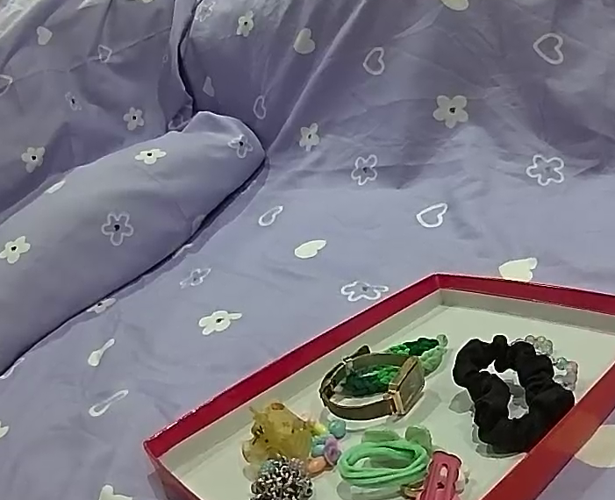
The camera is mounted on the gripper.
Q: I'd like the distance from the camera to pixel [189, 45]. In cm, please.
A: around 93.9 centimetres
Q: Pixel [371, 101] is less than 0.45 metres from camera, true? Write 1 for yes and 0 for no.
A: 0
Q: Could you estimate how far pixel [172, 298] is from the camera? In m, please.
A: around 0.615 metres
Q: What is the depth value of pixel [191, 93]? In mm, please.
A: around 978 millimetres
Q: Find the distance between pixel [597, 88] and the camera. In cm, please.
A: around 52.6 centimetres
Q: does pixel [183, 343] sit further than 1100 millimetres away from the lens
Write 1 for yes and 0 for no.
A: 0
